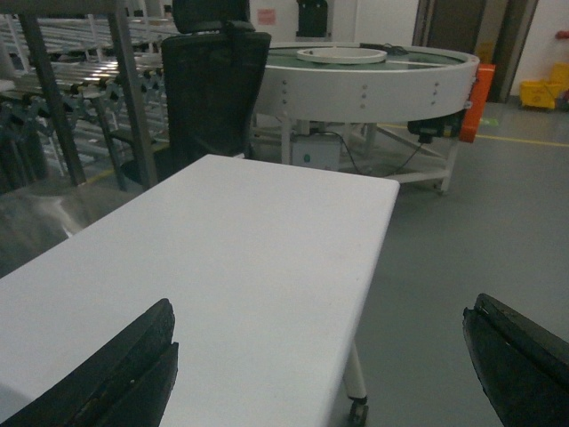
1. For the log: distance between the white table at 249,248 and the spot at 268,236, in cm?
4.7
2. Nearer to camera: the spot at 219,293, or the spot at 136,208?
spot at 219,293
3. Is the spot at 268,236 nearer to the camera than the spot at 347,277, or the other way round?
spot at 347,277
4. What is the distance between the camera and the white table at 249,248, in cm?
57.9
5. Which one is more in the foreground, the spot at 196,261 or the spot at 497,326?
spot at 497,326
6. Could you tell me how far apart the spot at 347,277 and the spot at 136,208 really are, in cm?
44.1
